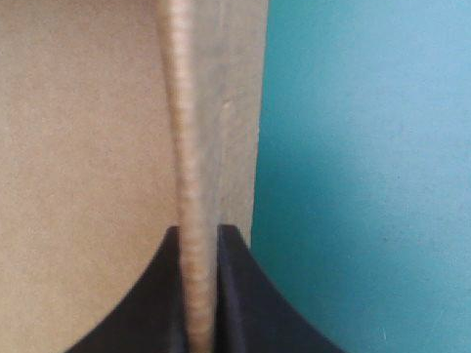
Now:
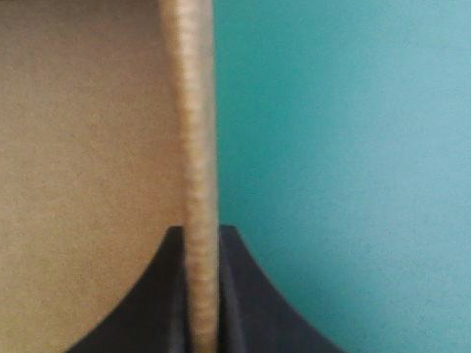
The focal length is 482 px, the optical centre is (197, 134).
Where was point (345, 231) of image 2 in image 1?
[375, 108]
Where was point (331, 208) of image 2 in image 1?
[360, 82]
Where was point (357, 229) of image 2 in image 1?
[390, 106]
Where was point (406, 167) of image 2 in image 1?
[456, 28]
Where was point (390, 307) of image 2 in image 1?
[425, 193]
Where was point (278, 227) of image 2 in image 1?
[294, 107]
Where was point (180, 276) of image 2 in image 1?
on the gripper
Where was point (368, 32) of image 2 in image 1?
out of view
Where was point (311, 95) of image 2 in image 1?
out of view
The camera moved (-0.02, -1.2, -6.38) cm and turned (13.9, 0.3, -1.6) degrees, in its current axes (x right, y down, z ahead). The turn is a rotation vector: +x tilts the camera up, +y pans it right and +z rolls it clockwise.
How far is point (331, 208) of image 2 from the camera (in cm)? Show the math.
In image 1: (360, 82)
Lens distortion: small
Without the rotation = (360, 82) rotated by (-13.9, -0.3, 1.6) degrees = (358, 204)
Parallax in x = 358 - 331 = 27 px
Pixels from centre = 358 - 197 = 161 px
Depth = (focal length × move right - pixels from centre × move ahead) / parallax = (482 × (-0.02) - 161 × (-6.38)) / 27 = (-9.64 - (-1027.18)) / 27 = 1017.54 / 27 = 37.7 cm
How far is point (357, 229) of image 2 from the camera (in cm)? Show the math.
In image 1: (390, 106)
Lens distortion: small
Without the rotation = (390, 106) rotated by (-13.9, -0.3, 1.6) degrees = (389, 229)
Parallax in x = 389 - 357 = 32 px
Pixels from centre = 389 - 197 = 192 px
Depth = (focal length × move right - pixels from centre × move ahead) / parallax = (482 × (-0.02) - 192 × (-6.38)) / 32 = (-9.64 - (-1224.96)) / 32 = 1215.32 / 32 = 38.0 cm
